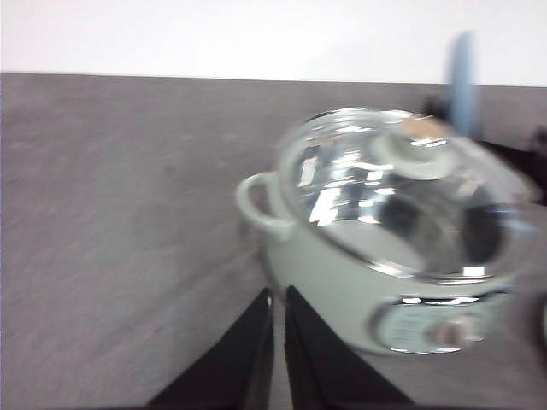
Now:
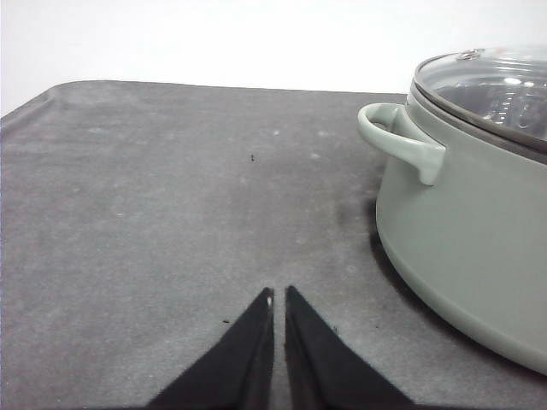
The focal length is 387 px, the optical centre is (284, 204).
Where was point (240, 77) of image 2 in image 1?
[149, 67]
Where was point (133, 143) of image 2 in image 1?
[56, 160]
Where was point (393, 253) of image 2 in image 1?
[271, 269]
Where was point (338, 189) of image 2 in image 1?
hidden
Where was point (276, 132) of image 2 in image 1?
[187, 137]
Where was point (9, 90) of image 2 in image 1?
out of view
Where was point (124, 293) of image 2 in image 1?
[81, 316]
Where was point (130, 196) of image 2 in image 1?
[66, 223]
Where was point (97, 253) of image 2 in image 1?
[52, 283]
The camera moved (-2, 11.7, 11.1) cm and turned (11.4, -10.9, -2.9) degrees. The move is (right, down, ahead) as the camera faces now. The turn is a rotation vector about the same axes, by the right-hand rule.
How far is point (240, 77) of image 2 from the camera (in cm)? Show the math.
Same point in image 1: (149, 67)
Lens distortion: small
Corrected for the turn = (149, 67) rotated by (-11.4, 10.9, 2.9) degrees = (236, 149)
Parallax in y = 149 - 77 = 72 px
Pixels from centre = 149 - 204 = -55 px
Depth = (focal length · move down - pixels from centre · move ahead) / parallax = (387 · 11.7 - (-55) · 11.1) / 72 = (4527.9 - (-610.5)) / 72 = 5138.4 / 72 = 71.4 cm
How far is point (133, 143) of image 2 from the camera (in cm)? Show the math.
Same point in image 1: (56, 160)
Lens distortion: small
Corrected for the turn = (56, 160) rotated by (-11.4, 10.9, 2.9) degrees = (147, 229)
Parallax in y = 229 - 143 = 86 px
Pixels from centre = 229 - 204 = 25 px
Depth = (focal length · move down - pixels from centre · move ahead) / parallax = (387 · 11.7 - 25 · 11.1) / 86 = (4527.9 - 277.5) / 86 = 4250.4 / 86 = 49.4 cm
